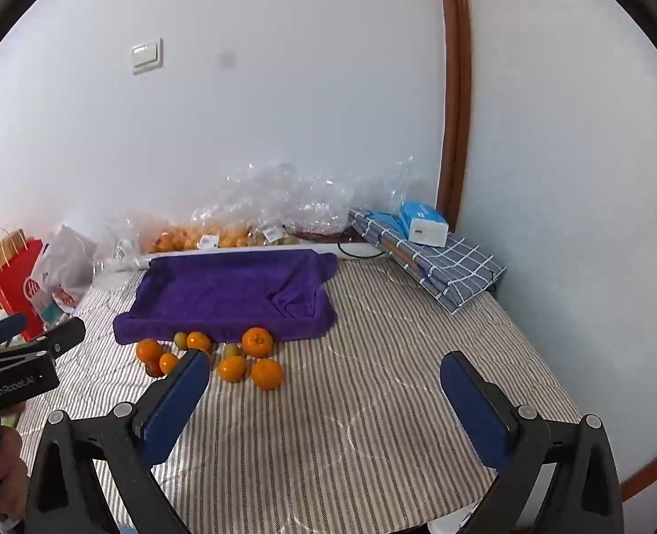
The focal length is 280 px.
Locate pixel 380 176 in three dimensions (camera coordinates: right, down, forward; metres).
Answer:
(0.138, -0.239, 0.693)

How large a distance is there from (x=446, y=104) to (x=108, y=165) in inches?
37.21

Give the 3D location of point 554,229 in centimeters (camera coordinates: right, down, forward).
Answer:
(42.5, -7.3, 38.6)

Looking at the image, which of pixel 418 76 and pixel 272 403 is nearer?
pixel 272 403

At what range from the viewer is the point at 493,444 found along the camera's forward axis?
60 mm

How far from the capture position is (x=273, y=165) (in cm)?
65.3

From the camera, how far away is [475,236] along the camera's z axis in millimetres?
665

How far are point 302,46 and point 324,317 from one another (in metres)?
0.614

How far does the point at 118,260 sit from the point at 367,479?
1.973 feet

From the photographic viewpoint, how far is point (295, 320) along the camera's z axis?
384 mm

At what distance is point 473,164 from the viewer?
62.4 centimetres

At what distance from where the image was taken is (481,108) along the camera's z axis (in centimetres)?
53.3

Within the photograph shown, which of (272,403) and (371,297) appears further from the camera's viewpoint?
(371,297)

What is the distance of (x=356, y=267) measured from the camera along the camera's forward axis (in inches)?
22.64

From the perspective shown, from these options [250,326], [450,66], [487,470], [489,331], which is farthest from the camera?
[450,66]

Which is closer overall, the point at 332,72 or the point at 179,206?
the point at 332,72

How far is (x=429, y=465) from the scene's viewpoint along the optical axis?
23.1 centimetres

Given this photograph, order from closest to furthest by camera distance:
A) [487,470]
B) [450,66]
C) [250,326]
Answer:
[487,470] → [250,326] → [450,66]

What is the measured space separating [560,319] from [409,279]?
12.87 inches

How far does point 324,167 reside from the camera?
0.676 m

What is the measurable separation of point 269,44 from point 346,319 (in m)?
0.637

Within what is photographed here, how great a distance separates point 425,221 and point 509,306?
0.930 ft

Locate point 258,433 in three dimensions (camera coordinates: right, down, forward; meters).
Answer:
(-0.080, 0.190, 0.268)
